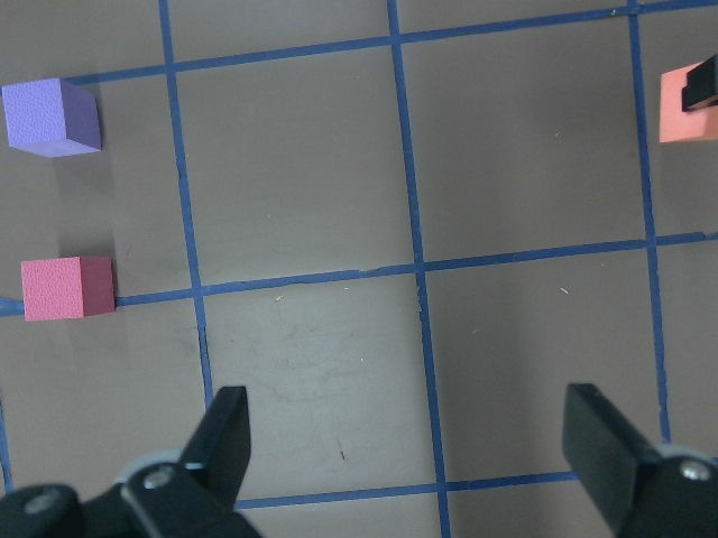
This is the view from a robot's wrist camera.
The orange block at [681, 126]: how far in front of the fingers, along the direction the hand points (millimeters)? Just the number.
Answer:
284
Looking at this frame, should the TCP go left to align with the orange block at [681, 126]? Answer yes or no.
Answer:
no
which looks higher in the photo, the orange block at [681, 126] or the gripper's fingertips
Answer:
the orange block at [681, 126]
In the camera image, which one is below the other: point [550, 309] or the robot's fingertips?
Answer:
the robot's fingertips
